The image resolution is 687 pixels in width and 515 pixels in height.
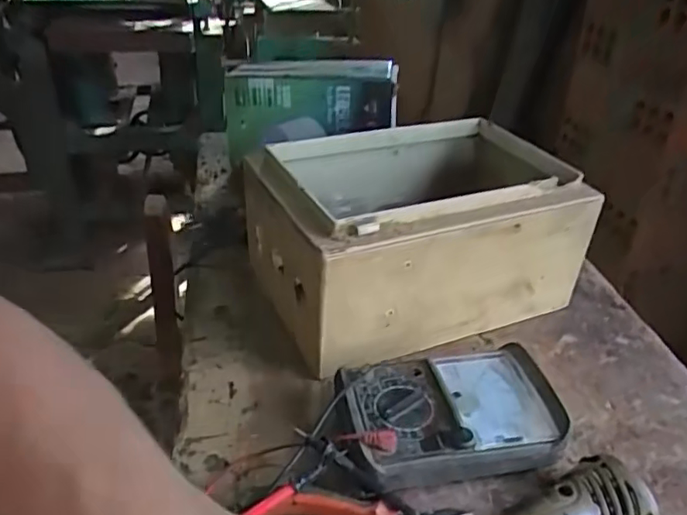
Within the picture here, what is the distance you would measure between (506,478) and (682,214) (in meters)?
1.043

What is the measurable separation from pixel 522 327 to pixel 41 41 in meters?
1.550

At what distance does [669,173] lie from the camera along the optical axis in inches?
49.46

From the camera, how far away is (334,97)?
0.806m

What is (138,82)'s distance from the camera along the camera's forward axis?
211.9cm

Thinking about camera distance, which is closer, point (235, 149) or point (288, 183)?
point (288, 183)

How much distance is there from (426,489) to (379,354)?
0.139m

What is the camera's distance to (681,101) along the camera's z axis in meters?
1.200

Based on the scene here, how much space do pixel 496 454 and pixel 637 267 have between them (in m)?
1.060

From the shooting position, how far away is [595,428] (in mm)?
516

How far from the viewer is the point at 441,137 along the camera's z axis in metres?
0.705

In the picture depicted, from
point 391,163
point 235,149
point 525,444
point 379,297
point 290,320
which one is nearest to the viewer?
point 525,444

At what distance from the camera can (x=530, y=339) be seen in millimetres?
613

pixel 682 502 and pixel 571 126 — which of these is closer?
pixel 682 502

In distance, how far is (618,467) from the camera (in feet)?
1.447

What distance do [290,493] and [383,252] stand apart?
196 millimetres

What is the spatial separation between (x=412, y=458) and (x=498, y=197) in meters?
0.251

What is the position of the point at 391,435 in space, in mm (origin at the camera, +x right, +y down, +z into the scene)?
(34, 126, 430)

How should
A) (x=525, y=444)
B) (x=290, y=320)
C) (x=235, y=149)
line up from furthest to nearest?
(x=235, y=149) > (x=290, y=320) > (x=525, y=444)

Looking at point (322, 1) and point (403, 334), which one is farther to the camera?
point (322, 1)

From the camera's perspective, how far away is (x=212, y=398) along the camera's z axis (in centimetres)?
52.2

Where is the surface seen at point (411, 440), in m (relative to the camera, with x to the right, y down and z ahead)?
(0.049, 0.132, 0.439)

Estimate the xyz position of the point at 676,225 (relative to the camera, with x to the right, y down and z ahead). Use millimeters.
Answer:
(710, -68, 1294)
